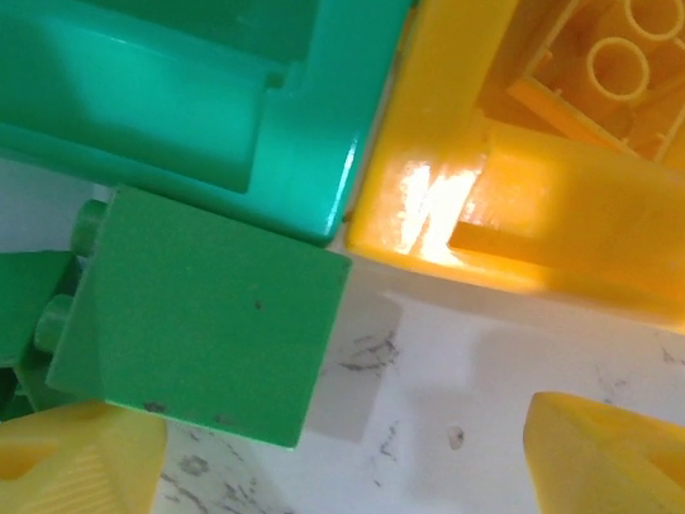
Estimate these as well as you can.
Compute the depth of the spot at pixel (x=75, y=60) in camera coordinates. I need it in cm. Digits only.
6.5
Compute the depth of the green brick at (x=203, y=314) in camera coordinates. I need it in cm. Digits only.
7.0
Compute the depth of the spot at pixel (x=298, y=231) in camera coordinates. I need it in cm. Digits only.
7.0
